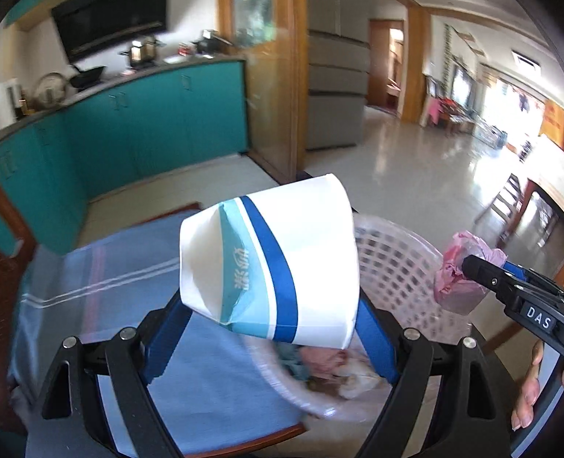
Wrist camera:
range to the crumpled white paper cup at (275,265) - 0.10 m
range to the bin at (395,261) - 0.33 m
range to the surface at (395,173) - 1.59 m
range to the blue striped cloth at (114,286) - 0.27 m
